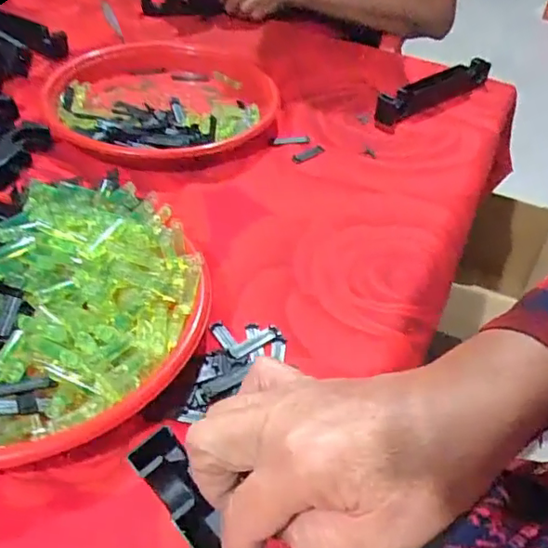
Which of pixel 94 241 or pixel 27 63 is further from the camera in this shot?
pixel 27 63

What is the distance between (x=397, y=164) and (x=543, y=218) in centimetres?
80.4

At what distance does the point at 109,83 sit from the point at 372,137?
11.90 inches

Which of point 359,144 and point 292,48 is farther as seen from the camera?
point 292,48

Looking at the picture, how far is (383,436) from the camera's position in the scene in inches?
8.35

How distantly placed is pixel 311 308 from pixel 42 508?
227 millimetres

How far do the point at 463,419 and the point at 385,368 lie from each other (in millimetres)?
196

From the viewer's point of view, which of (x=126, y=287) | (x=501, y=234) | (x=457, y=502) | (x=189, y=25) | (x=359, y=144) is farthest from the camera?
(x=501, y=234)

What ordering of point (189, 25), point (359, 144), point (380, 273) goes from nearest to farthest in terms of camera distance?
point (380, 273)
point (359, 144)
point (189, 25)

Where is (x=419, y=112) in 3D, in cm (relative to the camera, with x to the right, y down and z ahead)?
(17.7, -19.6, 68.7)

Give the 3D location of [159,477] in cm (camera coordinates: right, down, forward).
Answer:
(-5.6, 9.9, 27.4)

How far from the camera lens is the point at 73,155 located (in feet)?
1.772

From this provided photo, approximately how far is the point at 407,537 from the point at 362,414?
46 millimetres

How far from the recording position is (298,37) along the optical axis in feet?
2.486

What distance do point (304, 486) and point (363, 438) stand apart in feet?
0.092

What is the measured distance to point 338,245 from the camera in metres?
0.500

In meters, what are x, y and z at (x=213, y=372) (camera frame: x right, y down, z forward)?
(-0.042, 0.068, 0.387)

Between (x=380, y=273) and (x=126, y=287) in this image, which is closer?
(x=126, y=287)

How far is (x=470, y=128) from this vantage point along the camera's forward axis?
0.686m

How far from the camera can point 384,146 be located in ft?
2.065

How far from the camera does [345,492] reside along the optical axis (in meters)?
0.206

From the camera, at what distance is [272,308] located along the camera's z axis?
0.437 m

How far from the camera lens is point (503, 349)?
0.255m
